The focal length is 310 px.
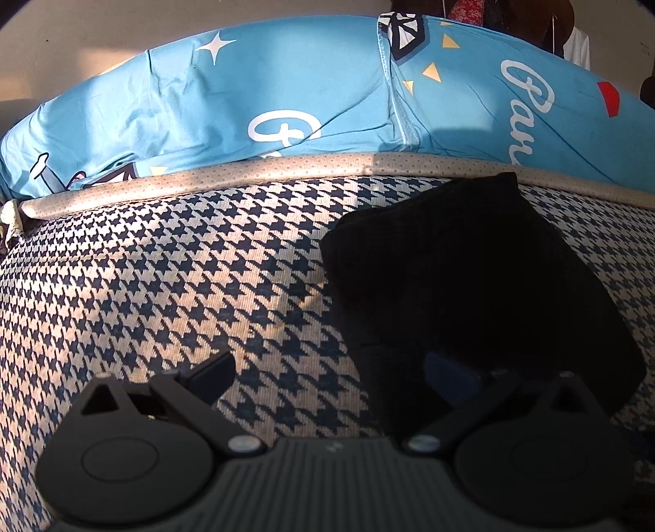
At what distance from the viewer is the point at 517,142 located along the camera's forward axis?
11.70 inches

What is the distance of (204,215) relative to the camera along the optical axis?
0.274m

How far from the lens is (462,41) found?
23.7 centimetres

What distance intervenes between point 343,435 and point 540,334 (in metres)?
0.133

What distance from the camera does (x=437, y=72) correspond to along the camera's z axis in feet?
0.848

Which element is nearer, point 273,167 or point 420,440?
point 420,440

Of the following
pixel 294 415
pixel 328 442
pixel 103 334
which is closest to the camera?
pixel 328 442

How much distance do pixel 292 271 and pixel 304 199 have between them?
0.087 metres

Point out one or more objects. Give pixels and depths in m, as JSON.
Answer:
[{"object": "blue printed pillow", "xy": [287, 94], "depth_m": 0.277}, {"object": "folded black garment", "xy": [471, 278], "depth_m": 0.180}]

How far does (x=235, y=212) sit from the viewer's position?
0.274 meters

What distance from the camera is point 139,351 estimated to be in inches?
7.50

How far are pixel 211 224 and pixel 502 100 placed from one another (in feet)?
1.145

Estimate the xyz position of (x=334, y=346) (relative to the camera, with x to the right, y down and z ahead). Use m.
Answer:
(0.000, 0.040, 0.191)

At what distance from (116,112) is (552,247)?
1.587 feet

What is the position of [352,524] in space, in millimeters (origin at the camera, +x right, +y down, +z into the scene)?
(3, 41, 40)

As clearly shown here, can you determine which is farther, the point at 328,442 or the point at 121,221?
the point at 121,221

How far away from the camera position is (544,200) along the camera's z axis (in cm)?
27.7

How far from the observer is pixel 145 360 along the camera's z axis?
18.6cm
